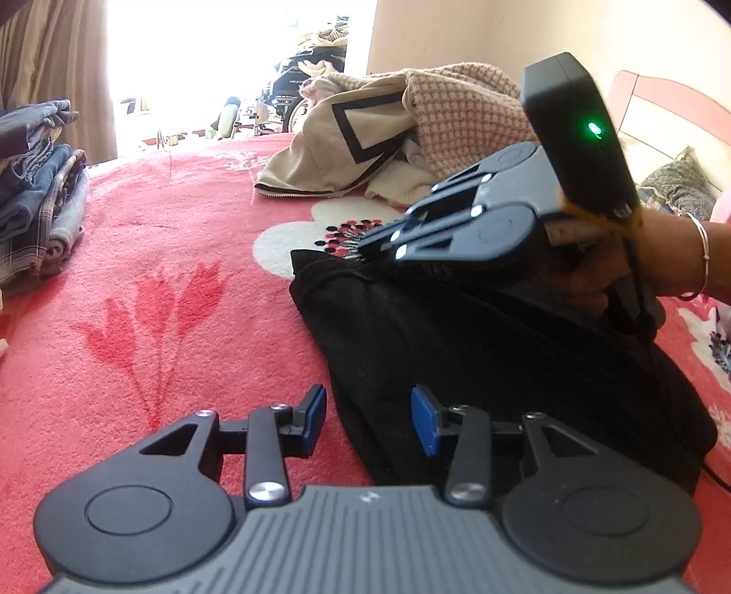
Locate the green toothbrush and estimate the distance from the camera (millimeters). Green toothbrush not visible.
The surface at (156, 559) to the surface at (288, 239), how far in millimeters? 292 millimetres.
How far does the surface at (251, 191) sit from the surface at (548, 193) in millimeters? 358 millimetres.
How far does the camera sit from the pink bedspread at pixel (160, 228) in millimeters? 302 millimetres.
